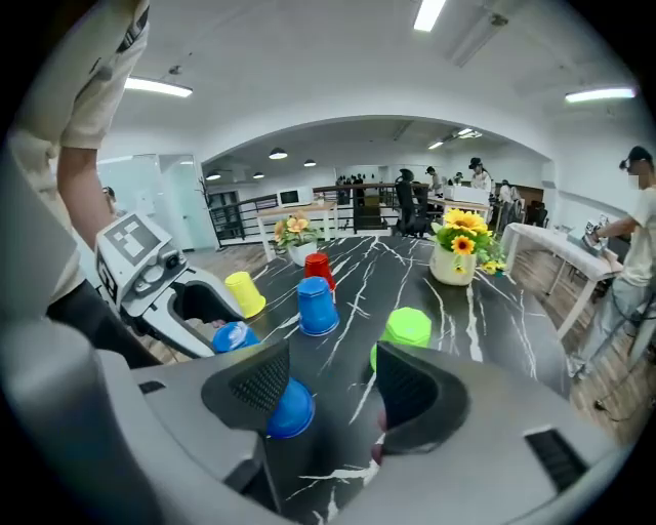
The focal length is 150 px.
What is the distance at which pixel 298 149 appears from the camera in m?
3.913

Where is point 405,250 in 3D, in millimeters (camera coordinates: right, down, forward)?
(259, -53, 511)

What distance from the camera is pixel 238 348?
5.62 inches

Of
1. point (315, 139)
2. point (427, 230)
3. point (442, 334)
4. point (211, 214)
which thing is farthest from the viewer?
point (315, 139)

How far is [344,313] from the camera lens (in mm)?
284

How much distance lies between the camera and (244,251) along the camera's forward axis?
3.014 meters

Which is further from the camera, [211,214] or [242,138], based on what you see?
[211,214]

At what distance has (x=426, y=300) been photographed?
28.6 centimetres

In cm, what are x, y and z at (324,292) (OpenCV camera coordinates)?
(-1.1, 4.1, 23.1)

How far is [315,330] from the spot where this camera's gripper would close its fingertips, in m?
0.148

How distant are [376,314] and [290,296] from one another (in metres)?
0.191

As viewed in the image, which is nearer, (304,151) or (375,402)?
(375,402)

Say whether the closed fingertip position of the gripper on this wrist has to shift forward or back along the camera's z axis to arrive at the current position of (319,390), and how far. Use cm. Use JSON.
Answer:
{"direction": "forward", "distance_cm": 5.9}

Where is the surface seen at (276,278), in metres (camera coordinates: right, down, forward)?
(-0.155, 0.036, 0.419)

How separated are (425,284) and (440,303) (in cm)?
6.7

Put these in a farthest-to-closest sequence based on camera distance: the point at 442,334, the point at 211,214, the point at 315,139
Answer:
1. the point at 315,139
2. the point at 211,214
3. the point at 442,334

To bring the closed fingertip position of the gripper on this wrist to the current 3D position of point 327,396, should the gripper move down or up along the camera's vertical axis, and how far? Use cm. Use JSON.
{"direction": "down", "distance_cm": 10.8}

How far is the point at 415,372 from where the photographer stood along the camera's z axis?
0.208ft

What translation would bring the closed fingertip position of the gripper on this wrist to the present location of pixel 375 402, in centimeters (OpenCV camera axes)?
(5.9, 10.9, 3.8)

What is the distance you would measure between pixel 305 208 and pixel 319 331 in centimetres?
185.2

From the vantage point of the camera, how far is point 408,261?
0.435 m

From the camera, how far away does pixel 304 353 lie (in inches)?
8.47

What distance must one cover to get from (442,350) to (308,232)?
40.8cm

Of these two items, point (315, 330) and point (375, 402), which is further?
point (315, 330)

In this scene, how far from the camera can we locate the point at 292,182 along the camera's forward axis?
14.528 feet

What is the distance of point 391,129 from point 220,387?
222.02 inches

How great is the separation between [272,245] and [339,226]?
1.493 m
